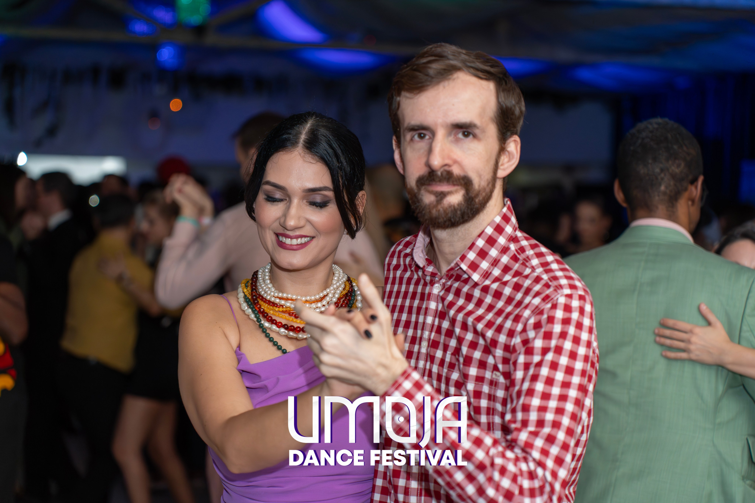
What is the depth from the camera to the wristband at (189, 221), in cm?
457.0
